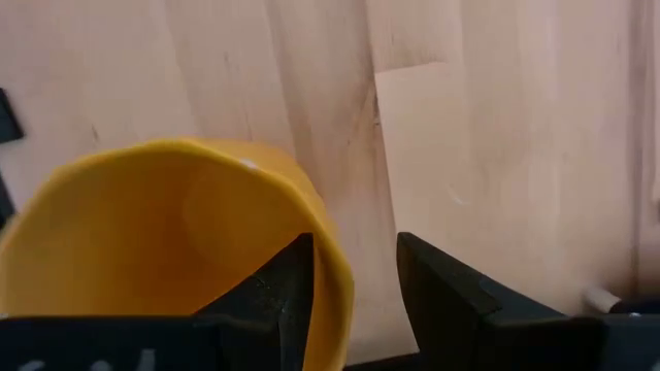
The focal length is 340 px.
Give me the range from the camera to point column 138, row 89. Tell me briefly. Looking through the camera, point column 138, row 89 is about 16.8 cm away.
Give me the range from the camera to point column 305, row 265. Tell me briefly. Looking through the camera, point column 305, row 265 is about 8.4 cm away.
Give me the range from the camera to point column 568, row 267. Tell me briefly. Looking through the camera, point column 568, row 267 is about 19.3 cm away.
Give me the range from the camera to point column 257, row 233. Tell me briefly. Looking through the camera, point column 257, row 233 is about 17.4 cm away.
Give me the range from the camera to point column 254, row 290. Tell me briefly. Looking through the camera, point column 254, row 290 is about 6.7 cm away.
Give me the range from the camera to point column 210, row 208. Tell me briefly. Looking through the camera, point column 210, row 208 is about 17.0 cm away.
